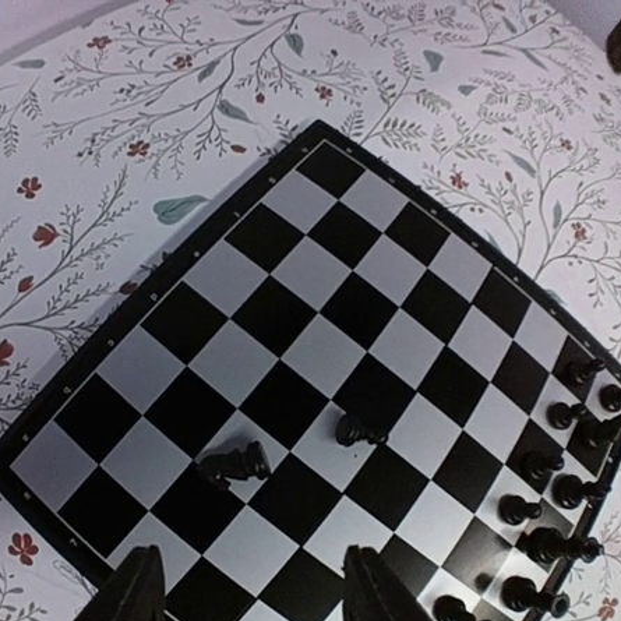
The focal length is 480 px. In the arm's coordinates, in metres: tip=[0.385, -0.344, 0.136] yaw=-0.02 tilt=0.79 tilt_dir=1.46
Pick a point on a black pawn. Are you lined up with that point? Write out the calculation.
Black pawn: at (515, 510)
Spot straight below the gripper: (232, 528)
Error right in the image ≈ 0.143 m
Error up in the image ≈ -0.001 m
Image right, in the arm's axes = (cos(yaw), sin(yaw)) = (cos(-0.02), sin(-0.02)) = (1.000, -0.020)
Image up, in the arm's axes = (-sin(yaw), cos(yaw)) = (0.020, 1.000)
Move = error right * image right + error up * image up = 0.143 * (1.000, -0.020) + (-0.001) * (0.020, 1.000) = (0.143, -0.004) m
Goal = tip + move = (0.385, -0.344) + (0.143, -0.004) = (0.528, -0.348) m
Distance to move = sqrt(0.143^2 + (-0.004)^2) = 0.143 m
Lined up (within 0.02 m)? 0.143 >= 0.02, so no
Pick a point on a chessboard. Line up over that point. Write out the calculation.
Chessboard: at (335, 373)
Spot straight below the gripper: (232, 528)
Error right in the image ≈ 0.050 m
Error up in the image ≈ 0.073 m
Image right, in the arm's axes = (cos(yaw), sin(yaw)) = (cos(-0.02), sin(-0.02)) = (1.000, -0.020)
Image up, in the arm's axes = (-sin(yaw), cos(yaw)) = (0.020, 1.000)
Move = error right * image right + error up * image up = 0.050 * (1.000, -0.020) + 0.073 * (0.020, 1.000) = (0.051, 0.072) m
Goal = tip + move = (0.385, -0.344) + (0.051, 0.072) = (0.436, -0.272) m
Distance to move = sqrt(0.051^2 + 0.072^2) = 0.088 m
Lined up before moving (within 0.02 m)? 0.088 >= 0.02, so no
